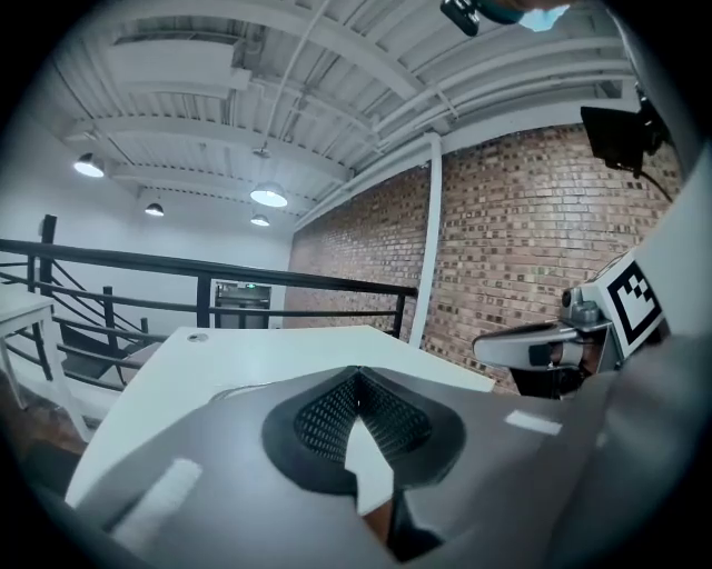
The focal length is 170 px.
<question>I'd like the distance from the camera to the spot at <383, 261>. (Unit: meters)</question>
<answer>1.95m from the camera.</answer>
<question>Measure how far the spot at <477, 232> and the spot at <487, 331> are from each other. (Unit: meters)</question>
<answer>They're about 0.75m apart.</answer>
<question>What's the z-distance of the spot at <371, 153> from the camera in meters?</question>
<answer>Its depth is about 2.28m.</answer>
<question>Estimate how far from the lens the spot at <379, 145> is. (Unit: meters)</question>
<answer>Estimated at 1.64m.</answer>
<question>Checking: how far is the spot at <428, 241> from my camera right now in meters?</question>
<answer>Looks like 1.31m.</answer>
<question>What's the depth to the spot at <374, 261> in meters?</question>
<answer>Roughly 2.09m.</answer>
